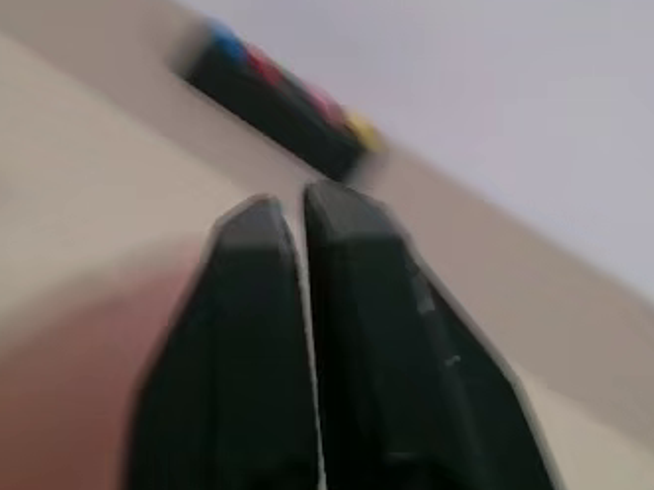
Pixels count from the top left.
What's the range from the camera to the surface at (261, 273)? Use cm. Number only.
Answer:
7.3
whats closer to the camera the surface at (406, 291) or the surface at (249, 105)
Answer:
surface at (406, 291)
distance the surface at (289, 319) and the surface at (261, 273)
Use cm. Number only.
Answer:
0.7
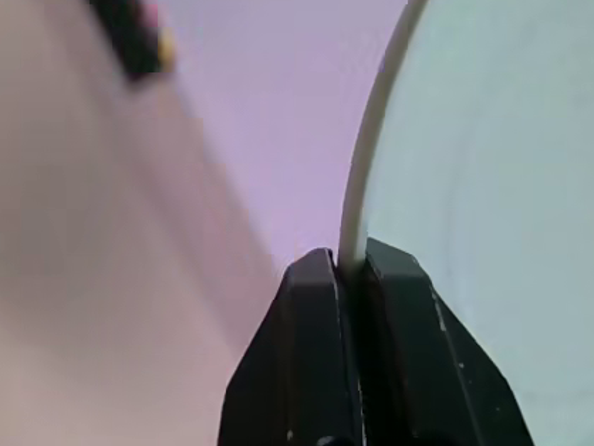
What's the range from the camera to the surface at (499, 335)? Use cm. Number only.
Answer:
12.7
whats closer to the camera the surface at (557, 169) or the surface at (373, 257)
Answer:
surface at (373, 257)
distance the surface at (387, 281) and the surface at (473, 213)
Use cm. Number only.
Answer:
5.1
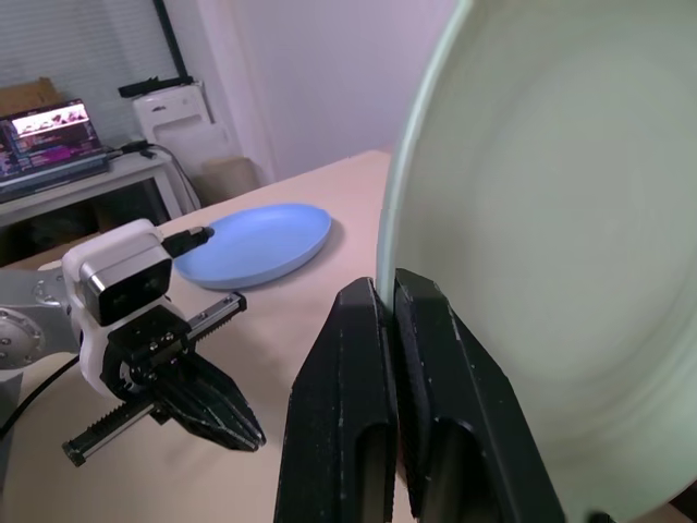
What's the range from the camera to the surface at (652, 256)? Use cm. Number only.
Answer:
14.3
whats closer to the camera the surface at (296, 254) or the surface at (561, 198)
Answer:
surface at (561, 198)
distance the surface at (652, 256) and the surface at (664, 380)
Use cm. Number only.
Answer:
5.0
